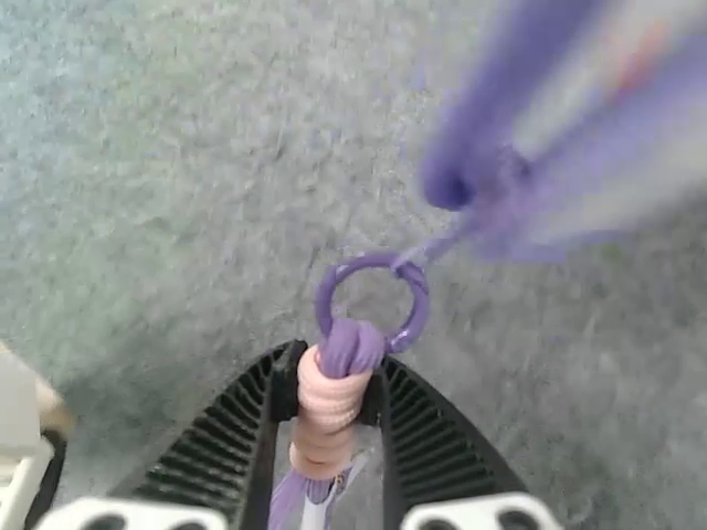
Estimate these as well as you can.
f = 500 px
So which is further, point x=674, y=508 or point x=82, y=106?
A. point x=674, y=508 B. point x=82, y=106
B. point x=82, y=106
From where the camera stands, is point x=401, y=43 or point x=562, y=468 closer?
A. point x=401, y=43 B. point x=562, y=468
B. point x=562, y=468
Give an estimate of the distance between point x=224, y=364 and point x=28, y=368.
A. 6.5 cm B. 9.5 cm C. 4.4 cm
B. 9.5 cm
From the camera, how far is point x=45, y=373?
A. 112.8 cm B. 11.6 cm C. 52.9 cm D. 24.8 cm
D. 24.8 cm
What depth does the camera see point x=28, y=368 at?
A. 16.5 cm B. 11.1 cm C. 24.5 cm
C. 24.5 cm
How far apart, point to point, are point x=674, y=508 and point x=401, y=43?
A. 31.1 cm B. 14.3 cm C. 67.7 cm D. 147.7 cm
A. 31.1 cm
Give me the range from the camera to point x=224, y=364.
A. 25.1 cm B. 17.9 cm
A. 25.1 cm
